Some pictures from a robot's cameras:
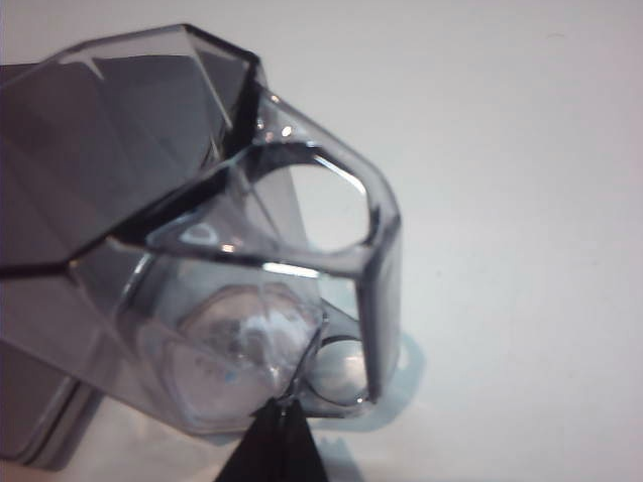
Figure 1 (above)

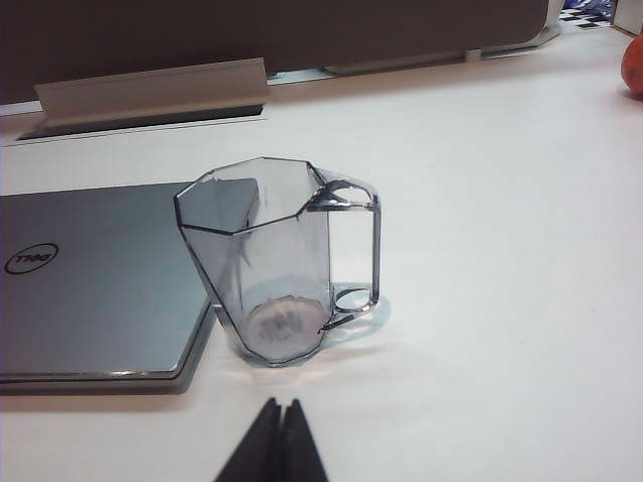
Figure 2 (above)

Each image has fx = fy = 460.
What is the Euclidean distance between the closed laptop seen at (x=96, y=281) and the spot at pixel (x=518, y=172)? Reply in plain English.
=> The distance from the closed laptop seen at (x=96, y=281) to the spot at pixel (x=518, y=172) is 36.9cm.
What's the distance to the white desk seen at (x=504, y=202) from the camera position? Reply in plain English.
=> The white desk seen at (x=504, y=202) has a depth from the camera of 38.9cm.
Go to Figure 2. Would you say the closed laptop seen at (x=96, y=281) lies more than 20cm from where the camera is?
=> yes
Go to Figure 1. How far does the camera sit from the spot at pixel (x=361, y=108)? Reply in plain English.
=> The spot at pixel (x=361, y=108) lies at roughly 25.4cm from the camera.
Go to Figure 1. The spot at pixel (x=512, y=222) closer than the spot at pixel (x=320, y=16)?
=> yes
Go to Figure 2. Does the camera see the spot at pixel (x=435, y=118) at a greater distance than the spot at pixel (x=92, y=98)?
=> no
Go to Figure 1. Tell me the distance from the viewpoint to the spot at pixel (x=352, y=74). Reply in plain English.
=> The range from the camera to the spot at pixel (x=352, y=74) is 27.8cm.
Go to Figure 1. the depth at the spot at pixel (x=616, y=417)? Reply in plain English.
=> The spot at pixel (x=616, y=417) lies at roughly 13.5cm from the camera.
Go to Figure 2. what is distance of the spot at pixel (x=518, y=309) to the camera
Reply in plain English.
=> The spot at pixel (x=518, y=309) lies at roughly 28.9cm from the camera.
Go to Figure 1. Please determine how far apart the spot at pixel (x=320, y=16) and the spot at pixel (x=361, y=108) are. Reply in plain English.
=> Between the spot at pixel (x=320, y=16) and the spot at pixel (x=361, y=108), the distance is 12.0cm.
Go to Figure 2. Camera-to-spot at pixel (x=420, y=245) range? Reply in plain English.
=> Relative to the camera, the spot at pixel (x=420, y=245) sits at a depth of 35.6cm.
